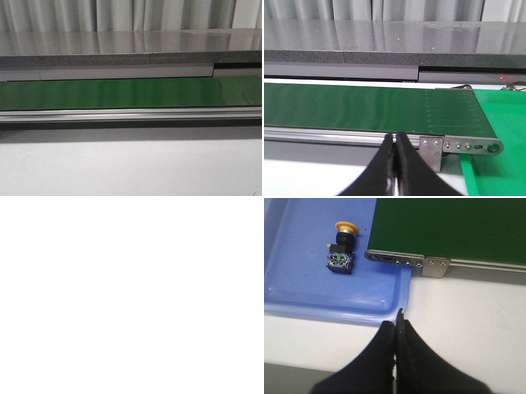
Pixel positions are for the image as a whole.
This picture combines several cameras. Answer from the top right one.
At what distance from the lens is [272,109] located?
0.359 m

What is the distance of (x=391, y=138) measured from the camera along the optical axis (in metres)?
0.106

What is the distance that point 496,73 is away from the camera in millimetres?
577

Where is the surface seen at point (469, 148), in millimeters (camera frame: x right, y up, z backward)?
(101, -76, -281)

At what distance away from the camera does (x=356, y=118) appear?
0.328m

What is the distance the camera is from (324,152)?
0.363 m

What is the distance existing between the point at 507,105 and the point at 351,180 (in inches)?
15.10

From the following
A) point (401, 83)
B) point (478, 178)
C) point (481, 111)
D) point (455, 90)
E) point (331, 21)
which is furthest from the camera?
point (331, 21)

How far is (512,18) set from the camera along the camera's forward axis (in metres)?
1.059

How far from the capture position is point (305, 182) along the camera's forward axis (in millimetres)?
307

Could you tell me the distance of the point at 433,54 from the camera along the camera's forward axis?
0.558 meters

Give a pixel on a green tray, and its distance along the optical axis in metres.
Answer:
[503,135], 0.383 metres

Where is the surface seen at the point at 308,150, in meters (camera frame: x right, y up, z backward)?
(-0.162, -0.103, -0.369)

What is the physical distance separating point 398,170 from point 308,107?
31.4 centimetres

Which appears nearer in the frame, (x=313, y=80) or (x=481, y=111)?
(x=481, y=111)

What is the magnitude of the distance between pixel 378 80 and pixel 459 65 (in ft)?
0.805

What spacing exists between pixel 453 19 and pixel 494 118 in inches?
33.17

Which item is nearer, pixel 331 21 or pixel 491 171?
pixel 491 171
